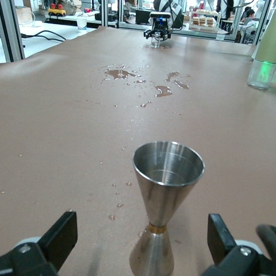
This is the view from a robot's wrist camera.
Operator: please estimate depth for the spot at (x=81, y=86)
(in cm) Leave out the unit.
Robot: 58.6
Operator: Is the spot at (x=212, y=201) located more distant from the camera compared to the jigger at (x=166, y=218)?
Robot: Yep
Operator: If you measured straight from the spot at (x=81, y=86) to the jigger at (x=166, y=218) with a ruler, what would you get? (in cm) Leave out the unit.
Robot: 49.6
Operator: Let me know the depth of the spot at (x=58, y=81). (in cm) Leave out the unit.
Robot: 60.6
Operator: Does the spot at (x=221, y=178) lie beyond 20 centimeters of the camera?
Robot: Yep
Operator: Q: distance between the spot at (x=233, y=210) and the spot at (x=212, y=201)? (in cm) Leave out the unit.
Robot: 2.7
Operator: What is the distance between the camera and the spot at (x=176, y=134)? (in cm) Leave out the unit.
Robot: 41.0
